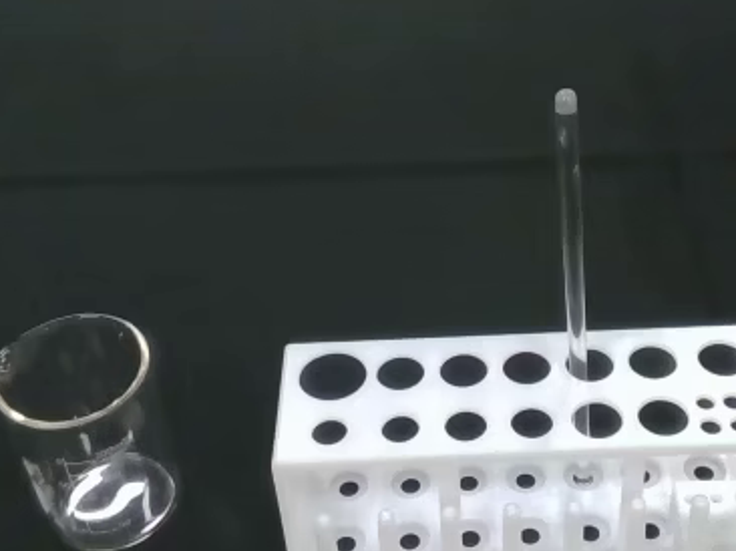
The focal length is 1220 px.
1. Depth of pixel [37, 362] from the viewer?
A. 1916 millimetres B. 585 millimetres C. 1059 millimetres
B
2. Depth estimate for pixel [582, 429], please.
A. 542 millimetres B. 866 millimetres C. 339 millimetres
A
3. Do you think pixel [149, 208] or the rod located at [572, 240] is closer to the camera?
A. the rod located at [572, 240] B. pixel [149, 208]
A
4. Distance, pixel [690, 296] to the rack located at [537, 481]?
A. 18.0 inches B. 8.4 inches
B
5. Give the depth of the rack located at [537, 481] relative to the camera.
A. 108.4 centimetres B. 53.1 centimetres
B
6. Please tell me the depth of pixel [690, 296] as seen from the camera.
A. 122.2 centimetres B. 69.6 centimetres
B
